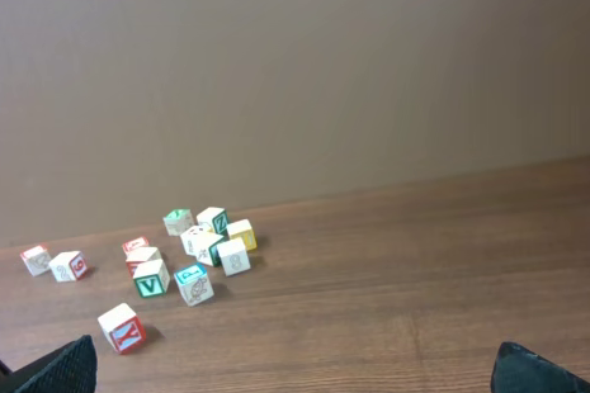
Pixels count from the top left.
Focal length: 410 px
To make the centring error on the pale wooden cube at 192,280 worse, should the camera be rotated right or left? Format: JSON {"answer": "right"}
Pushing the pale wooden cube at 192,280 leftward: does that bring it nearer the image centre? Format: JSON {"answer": "no"}
